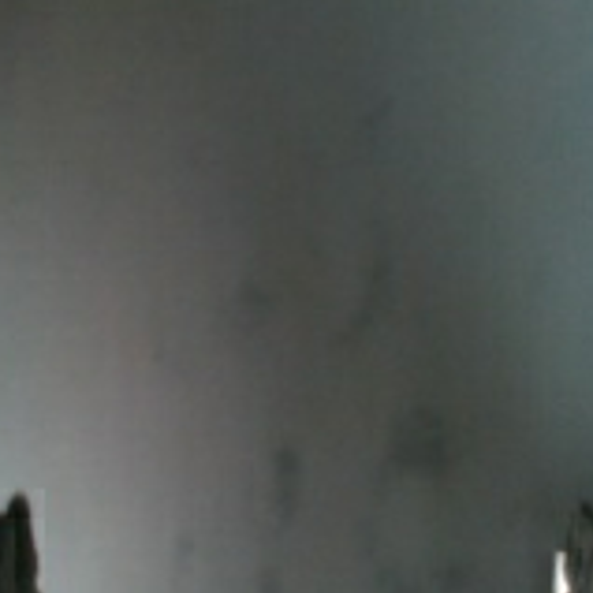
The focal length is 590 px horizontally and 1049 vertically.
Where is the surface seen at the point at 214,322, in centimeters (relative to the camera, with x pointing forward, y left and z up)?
(18.1, 2.5, -0.5)

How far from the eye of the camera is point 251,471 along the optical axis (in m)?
0.19

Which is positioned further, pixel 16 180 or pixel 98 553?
pixel 98 553

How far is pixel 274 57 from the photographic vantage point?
0.17 meters

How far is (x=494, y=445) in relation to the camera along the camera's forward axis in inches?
7.41

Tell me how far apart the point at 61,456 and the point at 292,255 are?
0.276 feet

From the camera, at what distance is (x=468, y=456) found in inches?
7.43

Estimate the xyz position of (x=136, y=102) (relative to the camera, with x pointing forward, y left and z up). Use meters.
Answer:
(0.169, 0.047, 0.032)

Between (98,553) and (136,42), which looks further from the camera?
(98,553)

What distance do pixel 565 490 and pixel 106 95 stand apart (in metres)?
0.15

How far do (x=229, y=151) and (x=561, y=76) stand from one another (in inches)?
3.71

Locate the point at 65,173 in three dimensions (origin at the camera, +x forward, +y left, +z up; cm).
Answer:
(17.3, 6.9, 2.1)

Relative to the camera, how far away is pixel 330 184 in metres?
0.17

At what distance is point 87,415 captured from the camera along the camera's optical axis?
0.19m

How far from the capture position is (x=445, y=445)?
18.8 centimetres

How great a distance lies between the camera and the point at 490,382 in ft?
0.60

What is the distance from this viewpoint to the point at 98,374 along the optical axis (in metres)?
0.18

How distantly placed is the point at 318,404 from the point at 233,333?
0.097 feet

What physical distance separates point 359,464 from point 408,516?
1.8 cm

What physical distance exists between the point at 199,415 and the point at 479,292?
0.289ft
